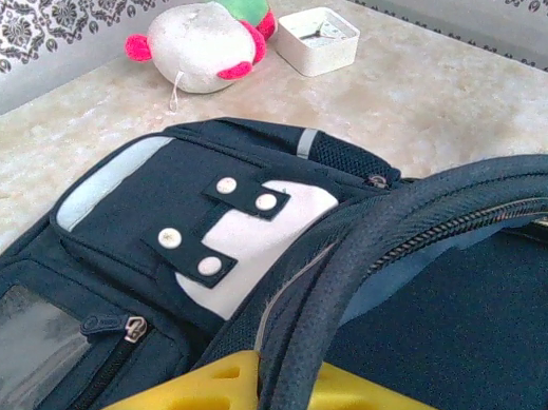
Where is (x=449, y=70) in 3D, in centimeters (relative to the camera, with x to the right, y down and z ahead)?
(23.3, -17.9, 56.2)

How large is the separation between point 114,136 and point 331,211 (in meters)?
0.29

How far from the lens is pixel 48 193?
0.39 metres

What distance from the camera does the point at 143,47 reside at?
0.47m

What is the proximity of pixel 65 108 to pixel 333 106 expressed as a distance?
31.2 cm

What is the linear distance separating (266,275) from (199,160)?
129mm

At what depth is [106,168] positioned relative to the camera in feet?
1.02

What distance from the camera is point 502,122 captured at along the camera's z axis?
0.49 metres

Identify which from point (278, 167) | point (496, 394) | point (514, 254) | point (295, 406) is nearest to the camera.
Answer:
point (295, 406)

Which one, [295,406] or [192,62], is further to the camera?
[192,62]

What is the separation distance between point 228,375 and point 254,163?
0.764 feet

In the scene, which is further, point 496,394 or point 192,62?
point 192,62

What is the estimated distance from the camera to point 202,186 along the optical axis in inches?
11.56

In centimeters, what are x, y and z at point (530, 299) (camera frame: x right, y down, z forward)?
(11.7, 4.4, 18.9)

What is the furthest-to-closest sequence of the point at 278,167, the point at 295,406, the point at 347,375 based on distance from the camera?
the point at 278,167 > the point at 347,375 > the point at 295,406

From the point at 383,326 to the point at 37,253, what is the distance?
0.23 m

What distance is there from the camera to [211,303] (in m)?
0.23

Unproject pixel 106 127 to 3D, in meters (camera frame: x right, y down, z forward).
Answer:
(-0.186, -0.086, 0.460)

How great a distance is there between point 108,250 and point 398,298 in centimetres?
17.3

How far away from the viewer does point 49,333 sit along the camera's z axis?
0.745ft

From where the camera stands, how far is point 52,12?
0.47m

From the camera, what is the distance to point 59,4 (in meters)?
0.48
